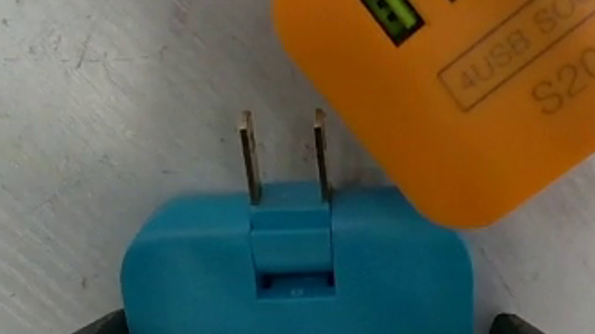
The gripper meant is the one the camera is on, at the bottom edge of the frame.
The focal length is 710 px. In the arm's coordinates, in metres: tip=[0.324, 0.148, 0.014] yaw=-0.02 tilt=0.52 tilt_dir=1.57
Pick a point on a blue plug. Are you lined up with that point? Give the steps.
Blue plug: pixel (298, 331)
Where the gripper would land: (313, 329)
Gap right in the picture ≈ -0.002 m
Gap up in the picture ≈ 0.007 m
Picture right, in the arm's axes = (cos(yaw), sin(yaw)) = (cos(-0.02), sin(-0.02)) = (1.000, -0.020)
Picture up, in the arm's axes = (-sin(yaw), cos(yaw)) = (0.020, 1.000)
Move = gap right * picture right + gap up * picture up = -0.002 * (1.000, -0.020) + 0.007 * (0.020, 1.000) = (-0.002, 0.007) m
Goal = tip + move = (0.324, 0.148) + (-0.002, 0.007) = (0.322, 0.155) m
Length of the move = sqrt((-0.002)^2 + 0.007^2) = 0.007 m
Lined up (within 0.02 m)? 0.007 < 0.02, so yes
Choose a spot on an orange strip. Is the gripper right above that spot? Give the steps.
Orange strip: pixel (543, 4)
Where the gripper would land: (313, 329)
Gap right in the picture ≈ 0.034 m
Gap up in the picture ≈ 0.066 m
Picture right, in the arm's axes = (cos(yaw), sin(yaw)) = (cos(-0.02), sin(-0.02)) = (1.000, -0.020)
Picture up, in the arm's axes = (-sin(yaw), cos(yaw)) = (0.020, 1.000)
Move = gap right * picture right + gap up * picture up = 0.034 * (1.000, -0.020) + 0.066 * (0.020, 1.000) = (0.035, 0.065) m
Goal = tip + move = (0.324, 0.148) + (0.035, 0.065) = (0.359, 0.213) m
Length of the move = sqrt(0.035^2 + 0.065^2) = 0.074 m
Lined up (within 0.02 m)? 0.074 >= 0.02, so no
